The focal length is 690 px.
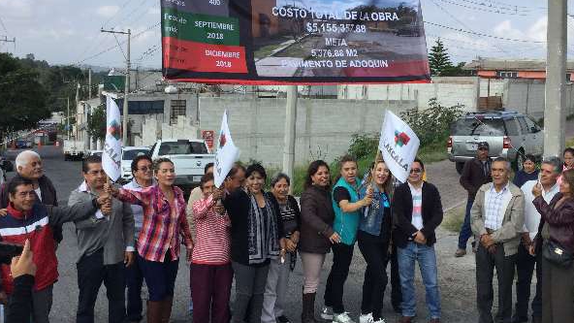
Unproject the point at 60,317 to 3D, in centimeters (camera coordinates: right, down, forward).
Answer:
(-235, 162, 731)

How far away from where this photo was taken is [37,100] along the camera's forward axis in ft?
216

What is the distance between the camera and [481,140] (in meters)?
16.5

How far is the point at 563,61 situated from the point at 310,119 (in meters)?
20.7

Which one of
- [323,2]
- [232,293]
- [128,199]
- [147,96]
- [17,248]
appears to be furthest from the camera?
[147,96]

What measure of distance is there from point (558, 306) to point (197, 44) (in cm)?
564

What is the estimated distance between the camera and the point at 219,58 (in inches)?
381

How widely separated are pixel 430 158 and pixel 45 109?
53.1 meters

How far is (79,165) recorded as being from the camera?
152 feet

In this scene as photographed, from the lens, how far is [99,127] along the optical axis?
5839 centimetres

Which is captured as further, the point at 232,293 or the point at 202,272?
the point at 232,293

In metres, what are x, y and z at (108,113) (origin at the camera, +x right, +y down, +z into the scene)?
(-1.76, -0.48, 6.92)

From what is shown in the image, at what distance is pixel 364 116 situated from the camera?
30.5m

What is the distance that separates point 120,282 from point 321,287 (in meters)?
2.98

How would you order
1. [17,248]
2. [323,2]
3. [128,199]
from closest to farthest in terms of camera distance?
[17,248], [128,199], [323,2]

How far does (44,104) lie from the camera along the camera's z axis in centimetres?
6682

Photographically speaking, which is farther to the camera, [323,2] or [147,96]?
[147,96]

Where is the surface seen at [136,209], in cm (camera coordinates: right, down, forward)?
(-146, 46, 678)

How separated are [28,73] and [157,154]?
170 ft

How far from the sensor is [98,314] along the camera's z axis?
740 cm

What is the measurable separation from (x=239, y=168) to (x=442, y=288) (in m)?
3.61

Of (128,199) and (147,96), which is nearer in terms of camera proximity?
(128,199)

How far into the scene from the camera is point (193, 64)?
9377mm
